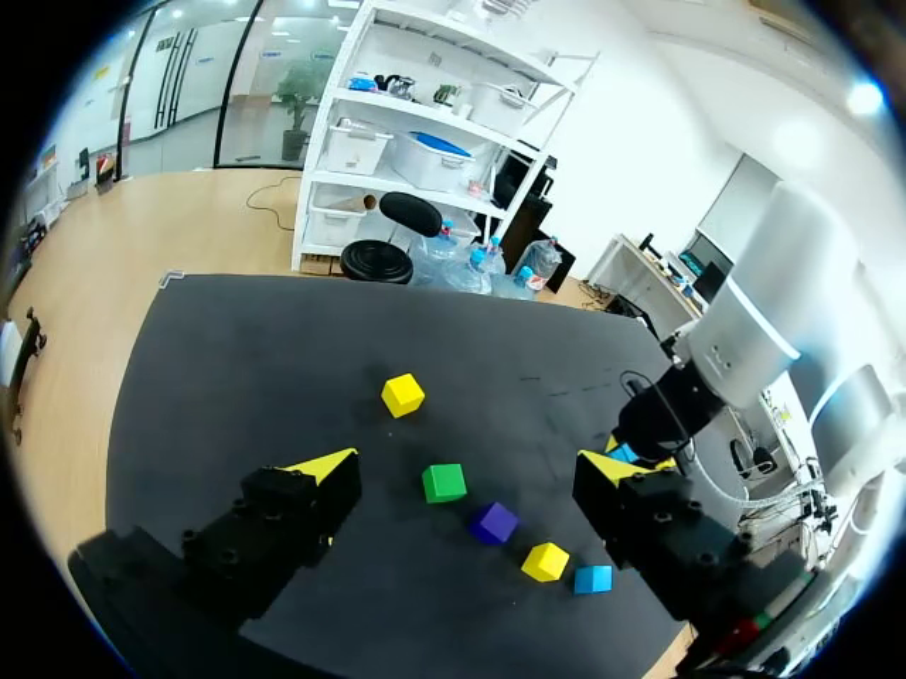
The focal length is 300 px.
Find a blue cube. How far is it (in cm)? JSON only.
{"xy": [595, 579], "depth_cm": 21.4}
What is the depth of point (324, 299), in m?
0.37
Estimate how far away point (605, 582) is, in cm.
21.3
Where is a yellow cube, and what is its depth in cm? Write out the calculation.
Location: (404, 393)
Edge pixels: (385, 405), (419, 384)
Apparent size = sqrt((419 - 385)**2 + (405 - 384)**2) = 40 px
Physical size ~ 4.1 cm
Distance = focal length * physical size / apparent size = 300 * 4.1 / 40 = 30.8 cm
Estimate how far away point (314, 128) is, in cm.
89.2
